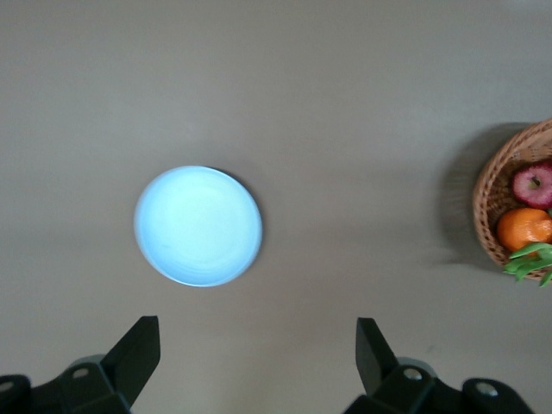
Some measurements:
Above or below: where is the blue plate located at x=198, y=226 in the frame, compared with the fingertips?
Above
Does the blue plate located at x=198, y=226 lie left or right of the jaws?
left
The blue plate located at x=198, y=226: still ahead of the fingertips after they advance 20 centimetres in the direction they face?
Yes
